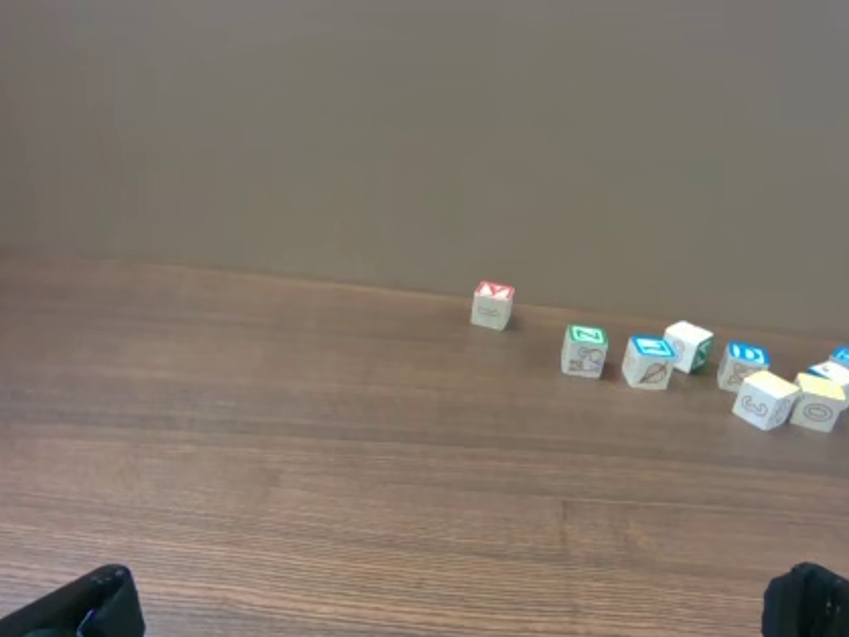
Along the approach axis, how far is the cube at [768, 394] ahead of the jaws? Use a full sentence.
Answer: Along where the gripper points, the separation between its tips and the cube at [768, 394] is 34.7 cm.
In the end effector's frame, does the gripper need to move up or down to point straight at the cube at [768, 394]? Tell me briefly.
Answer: The gripper should go down.
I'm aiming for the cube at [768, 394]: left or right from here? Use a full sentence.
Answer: With the gripper as reference, the cube at [768, 394] sits to the right.
